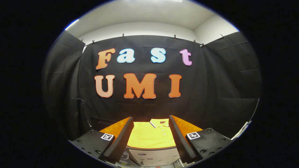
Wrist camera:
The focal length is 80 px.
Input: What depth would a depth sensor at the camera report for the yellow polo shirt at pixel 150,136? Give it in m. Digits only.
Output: 0.345
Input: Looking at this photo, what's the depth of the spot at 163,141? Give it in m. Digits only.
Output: 0.301
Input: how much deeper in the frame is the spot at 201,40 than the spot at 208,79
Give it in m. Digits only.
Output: 0.152
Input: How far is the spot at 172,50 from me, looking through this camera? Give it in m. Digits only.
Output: 0.939
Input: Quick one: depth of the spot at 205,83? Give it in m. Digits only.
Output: 0.936
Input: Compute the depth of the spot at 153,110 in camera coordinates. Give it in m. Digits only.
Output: 0.872
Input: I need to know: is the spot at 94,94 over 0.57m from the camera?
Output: yes
